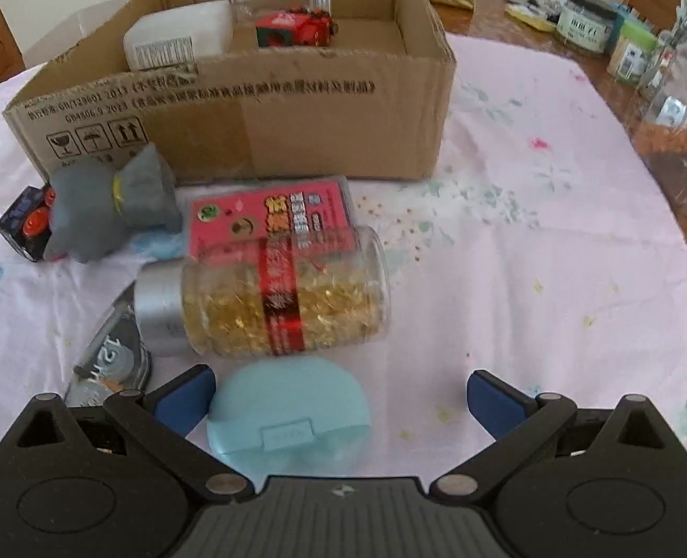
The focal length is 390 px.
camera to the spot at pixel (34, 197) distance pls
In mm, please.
About 173 millimeters.

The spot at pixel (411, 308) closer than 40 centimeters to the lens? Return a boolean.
True

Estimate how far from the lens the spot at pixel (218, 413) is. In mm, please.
About 128 millimeters.

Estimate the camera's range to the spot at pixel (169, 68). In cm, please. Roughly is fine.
About 15 centimeters.

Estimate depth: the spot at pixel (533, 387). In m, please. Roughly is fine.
About 0.15 meters.

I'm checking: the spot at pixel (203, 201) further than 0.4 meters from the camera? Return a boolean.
False

